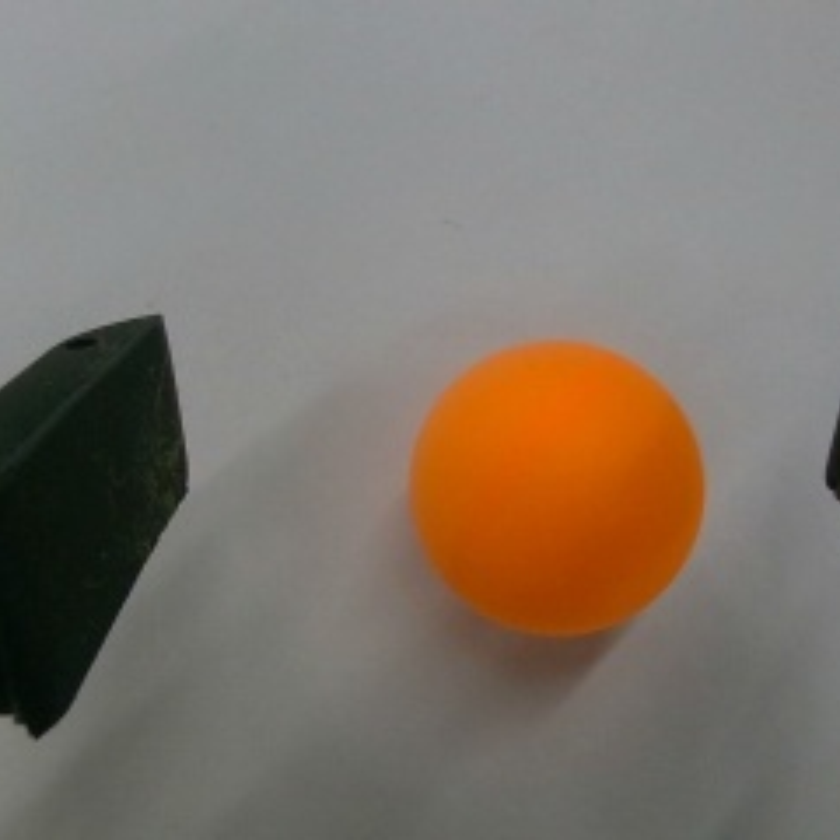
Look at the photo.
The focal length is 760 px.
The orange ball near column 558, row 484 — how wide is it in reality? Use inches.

~1.5in

